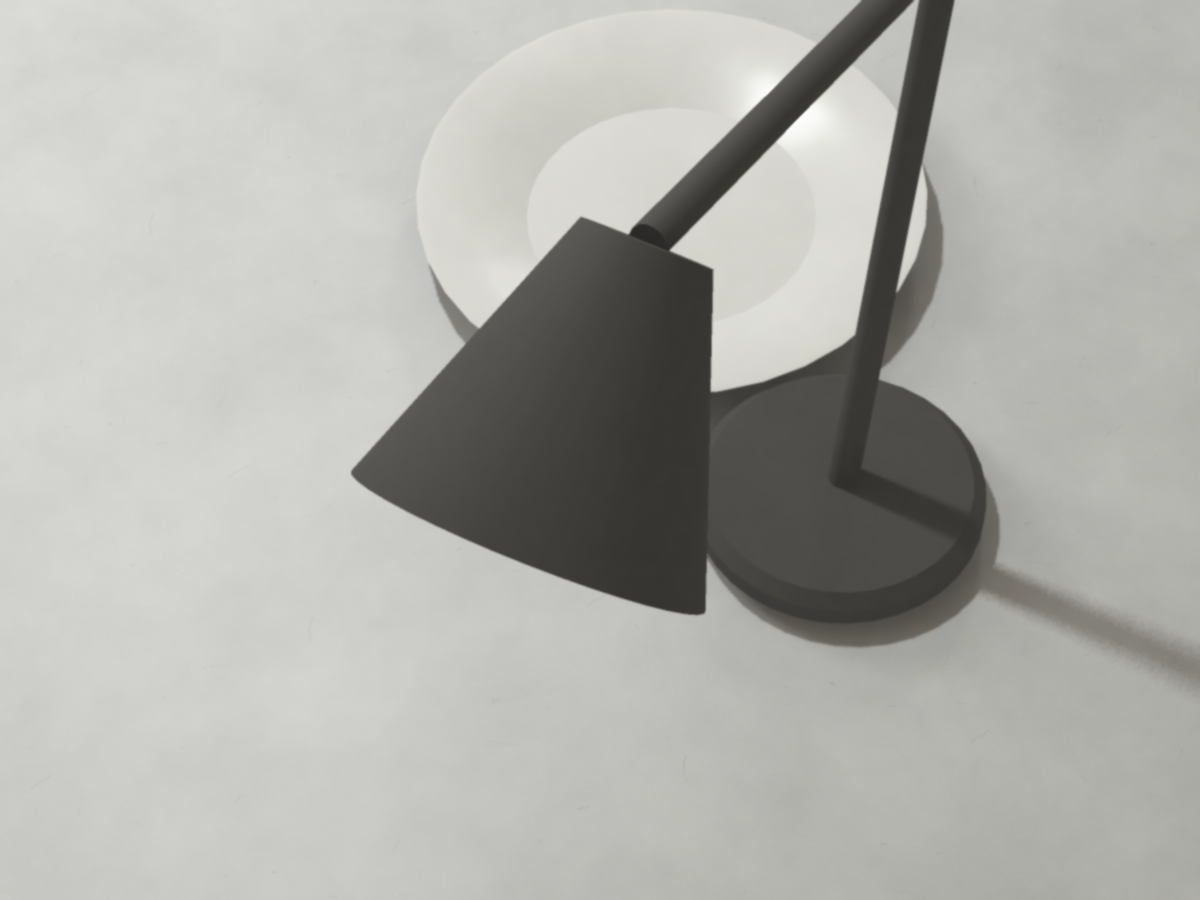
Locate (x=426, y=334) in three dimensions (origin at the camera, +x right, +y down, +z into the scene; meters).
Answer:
(-0.069, -0.046, 1.271)

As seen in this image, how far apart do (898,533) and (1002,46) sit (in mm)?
272

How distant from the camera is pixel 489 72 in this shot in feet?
4.369

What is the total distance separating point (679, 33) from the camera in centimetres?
134.6

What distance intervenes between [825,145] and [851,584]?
22.5 cm

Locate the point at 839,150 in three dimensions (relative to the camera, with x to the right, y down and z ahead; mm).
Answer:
(98, -123, 1311)

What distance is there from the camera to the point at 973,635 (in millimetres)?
1180

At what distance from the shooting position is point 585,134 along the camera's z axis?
4.356 feet

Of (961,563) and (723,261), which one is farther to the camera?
(723,261)

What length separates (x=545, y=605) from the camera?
3.910 feet

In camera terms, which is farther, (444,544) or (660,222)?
(444,544)

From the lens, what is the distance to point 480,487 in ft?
2.801

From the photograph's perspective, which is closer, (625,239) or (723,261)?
(625,239)

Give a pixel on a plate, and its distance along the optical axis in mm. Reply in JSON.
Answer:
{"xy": [632, 141], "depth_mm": 1325}

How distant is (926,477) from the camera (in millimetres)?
1201

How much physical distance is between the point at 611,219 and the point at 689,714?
0.236 metres

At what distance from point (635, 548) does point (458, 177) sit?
1.536 feet

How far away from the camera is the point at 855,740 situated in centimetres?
115.4
